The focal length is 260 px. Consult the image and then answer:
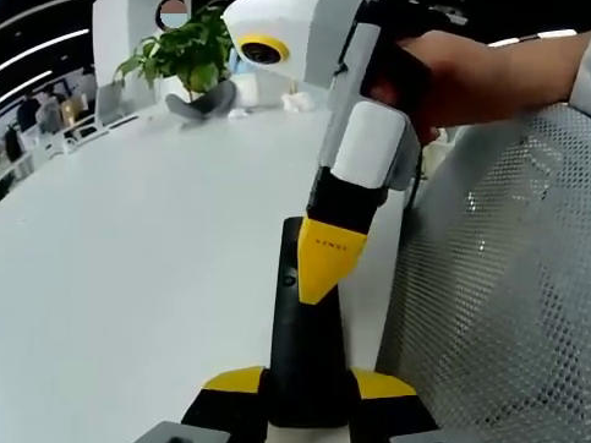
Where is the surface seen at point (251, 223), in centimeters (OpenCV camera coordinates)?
(-3.9, 0.1, 22.7)

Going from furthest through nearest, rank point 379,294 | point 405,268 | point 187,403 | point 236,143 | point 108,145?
point 108,145
point 236,143
point 405,268
point 379,294
point 187,403

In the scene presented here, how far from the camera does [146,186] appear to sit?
1.004 feet

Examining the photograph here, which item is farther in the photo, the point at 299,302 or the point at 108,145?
the point at 108,145

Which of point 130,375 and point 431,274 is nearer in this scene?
point 130,375

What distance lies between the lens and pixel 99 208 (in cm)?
27.3

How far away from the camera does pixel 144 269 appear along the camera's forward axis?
185mm

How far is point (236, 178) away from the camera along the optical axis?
30.0 cm

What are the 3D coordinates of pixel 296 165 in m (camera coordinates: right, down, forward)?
(0.001, -0.070, 0.318)

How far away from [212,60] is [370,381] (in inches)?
26.70

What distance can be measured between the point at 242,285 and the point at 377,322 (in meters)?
0.092

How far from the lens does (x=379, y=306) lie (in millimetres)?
151

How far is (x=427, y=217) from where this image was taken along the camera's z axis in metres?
0.197

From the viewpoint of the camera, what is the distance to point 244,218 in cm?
23.4

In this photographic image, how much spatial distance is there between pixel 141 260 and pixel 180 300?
0.067 meters

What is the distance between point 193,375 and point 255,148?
323 millimetres

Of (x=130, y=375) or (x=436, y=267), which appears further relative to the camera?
(x=436, y=267)

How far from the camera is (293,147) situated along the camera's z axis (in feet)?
1.222

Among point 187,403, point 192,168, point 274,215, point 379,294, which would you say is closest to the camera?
point 187,403

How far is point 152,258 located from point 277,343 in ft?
0.454

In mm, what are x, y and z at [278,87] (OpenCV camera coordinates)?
(-45, -319, 557)

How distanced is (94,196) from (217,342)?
1.083ft

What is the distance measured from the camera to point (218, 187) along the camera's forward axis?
0.930ft
